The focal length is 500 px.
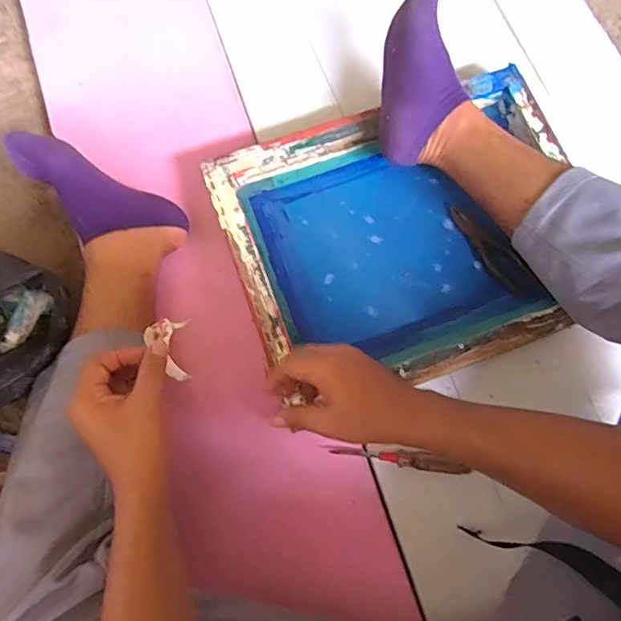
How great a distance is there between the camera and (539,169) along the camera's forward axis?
0.573 meters

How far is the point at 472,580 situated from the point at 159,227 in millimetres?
546

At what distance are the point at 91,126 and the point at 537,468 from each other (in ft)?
2.281

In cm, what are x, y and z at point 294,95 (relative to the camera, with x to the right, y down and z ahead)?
(-2.4, -31.5, 72.1)

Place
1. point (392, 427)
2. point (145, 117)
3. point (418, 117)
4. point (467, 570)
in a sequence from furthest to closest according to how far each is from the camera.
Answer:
point (145, 117) → point (418, 117) → point (467, 570) → point (392, 427)

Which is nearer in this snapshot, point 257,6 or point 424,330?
point 424,330

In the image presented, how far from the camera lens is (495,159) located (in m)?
0.598

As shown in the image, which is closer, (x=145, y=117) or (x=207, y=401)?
(x=207, y=401)

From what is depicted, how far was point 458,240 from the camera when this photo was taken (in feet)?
2.215

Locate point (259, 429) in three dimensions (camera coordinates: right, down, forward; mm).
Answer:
(-64, 148, 639)

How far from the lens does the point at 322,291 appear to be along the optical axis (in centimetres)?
66.4

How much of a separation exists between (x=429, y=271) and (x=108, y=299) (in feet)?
1.316

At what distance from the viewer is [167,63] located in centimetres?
73.0

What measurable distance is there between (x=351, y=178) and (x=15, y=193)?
46.6 centimetres

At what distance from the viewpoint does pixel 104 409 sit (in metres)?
0.423

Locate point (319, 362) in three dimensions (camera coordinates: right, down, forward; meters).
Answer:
(0.008, 0.045, 0.452)

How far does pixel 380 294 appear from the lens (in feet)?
2.172

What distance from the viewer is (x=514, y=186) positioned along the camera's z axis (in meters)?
0.590

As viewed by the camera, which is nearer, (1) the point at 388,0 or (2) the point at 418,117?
(2) the point at 418,117

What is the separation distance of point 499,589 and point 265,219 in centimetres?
51.9

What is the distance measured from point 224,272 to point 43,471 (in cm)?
30.7

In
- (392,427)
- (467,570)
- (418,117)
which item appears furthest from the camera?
(418,117)

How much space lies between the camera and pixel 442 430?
16.39 inches
